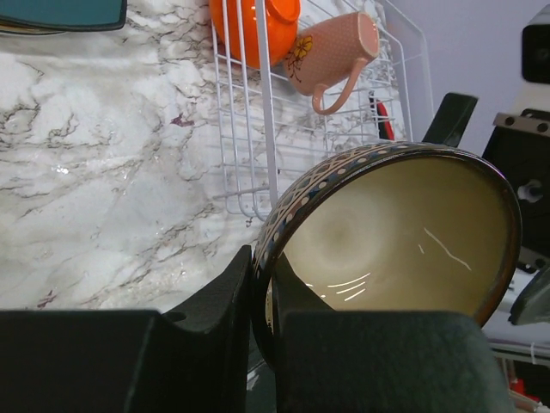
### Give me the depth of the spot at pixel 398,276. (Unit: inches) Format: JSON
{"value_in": 6.7}

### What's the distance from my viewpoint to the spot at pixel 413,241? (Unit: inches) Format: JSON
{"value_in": 6.5}

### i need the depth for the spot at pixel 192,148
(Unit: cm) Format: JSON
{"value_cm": 35.7}

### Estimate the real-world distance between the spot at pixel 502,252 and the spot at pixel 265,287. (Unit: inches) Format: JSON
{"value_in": 4.3}

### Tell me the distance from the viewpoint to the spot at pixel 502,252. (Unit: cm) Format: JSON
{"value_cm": 14.1}

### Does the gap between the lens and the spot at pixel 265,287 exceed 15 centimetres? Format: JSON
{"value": false}

